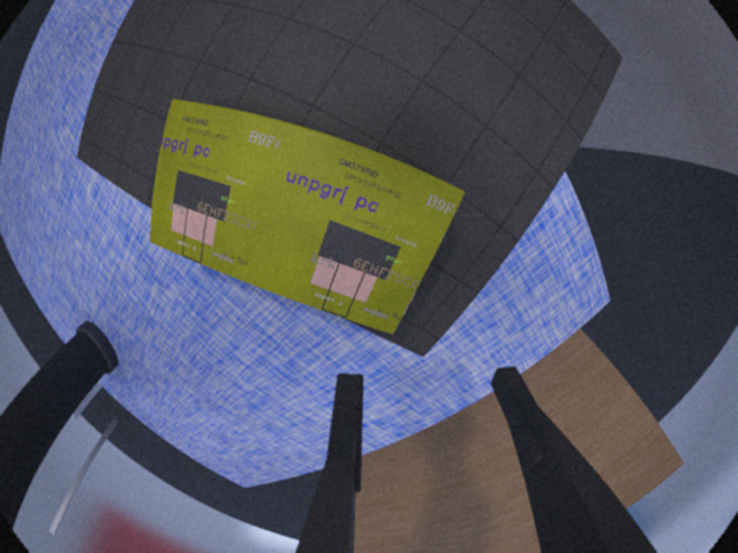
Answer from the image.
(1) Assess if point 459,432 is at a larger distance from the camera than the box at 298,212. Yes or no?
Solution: yes
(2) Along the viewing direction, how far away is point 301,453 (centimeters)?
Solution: around 33.4 cm
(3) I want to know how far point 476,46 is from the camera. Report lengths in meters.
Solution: around 0.134 m
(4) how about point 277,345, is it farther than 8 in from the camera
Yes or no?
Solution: yes
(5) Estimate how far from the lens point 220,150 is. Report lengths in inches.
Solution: around 4.9 in
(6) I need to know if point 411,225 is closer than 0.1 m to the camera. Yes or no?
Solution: no
